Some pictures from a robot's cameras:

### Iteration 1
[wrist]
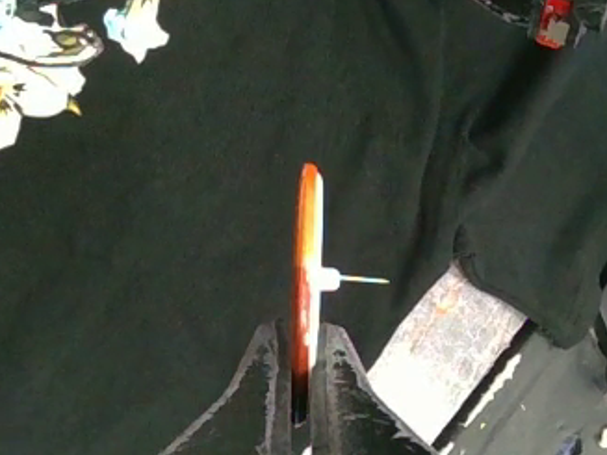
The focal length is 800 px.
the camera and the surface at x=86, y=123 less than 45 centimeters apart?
yep


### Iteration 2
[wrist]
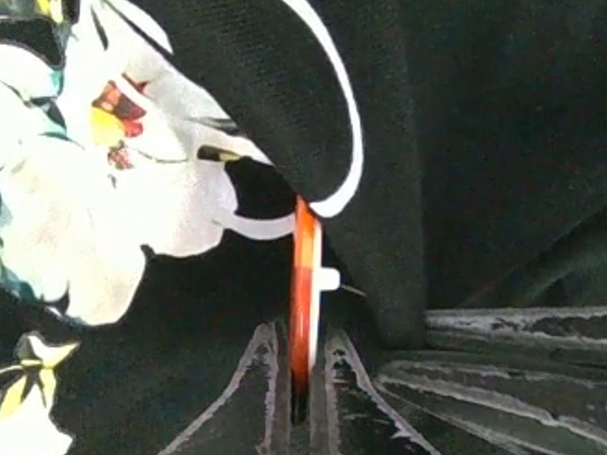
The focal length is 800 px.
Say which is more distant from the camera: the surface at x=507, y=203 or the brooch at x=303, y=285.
That would be the surface at x=507, y=203.

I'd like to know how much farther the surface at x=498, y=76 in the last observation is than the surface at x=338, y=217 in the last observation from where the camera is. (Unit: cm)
The surface at x=498, y=76 in the last observation sits 3.8 centimeters further back.

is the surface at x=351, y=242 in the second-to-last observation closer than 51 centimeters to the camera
yep

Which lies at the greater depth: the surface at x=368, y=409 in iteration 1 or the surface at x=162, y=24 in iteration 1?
My answer is the surface at x=162, y=24 in iteration 1.

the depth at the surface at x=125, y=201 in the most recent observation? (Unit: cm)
Around 13.7 centimeters.

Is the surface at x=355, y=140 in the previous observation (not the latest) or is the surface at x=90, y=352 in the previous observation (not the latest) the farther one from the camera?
I'd go with the surface at x=355, y=140 in the previous observation (not the latest).

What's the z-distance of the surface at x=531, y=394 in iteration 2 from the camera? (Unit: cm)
The camera is 11.5 centimeters from the surface at x=531, y=394 in iteration 2.

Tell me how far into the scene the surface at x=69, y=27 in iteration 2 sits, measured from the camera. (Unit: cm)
12.7 centimeters or so.

